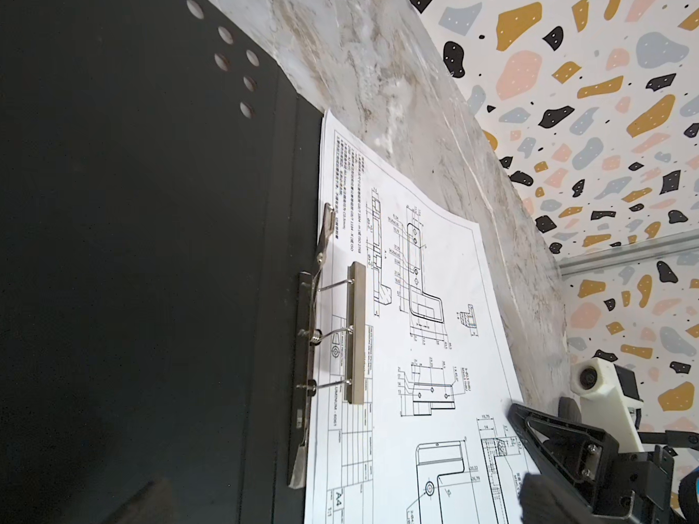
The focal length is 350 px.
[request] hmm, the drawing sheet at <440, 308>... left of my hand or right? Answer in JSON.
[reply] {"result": "right"}
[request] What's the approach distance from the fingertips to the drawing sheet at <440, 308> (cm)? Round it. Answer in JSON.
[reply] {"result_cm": 20}
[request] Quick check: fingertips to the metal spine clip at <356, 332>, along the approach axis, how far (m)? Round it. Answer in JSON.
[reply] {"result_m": 0.09}
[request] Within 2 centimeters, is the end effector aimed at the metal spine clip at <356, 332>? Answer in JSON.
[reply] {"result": true}
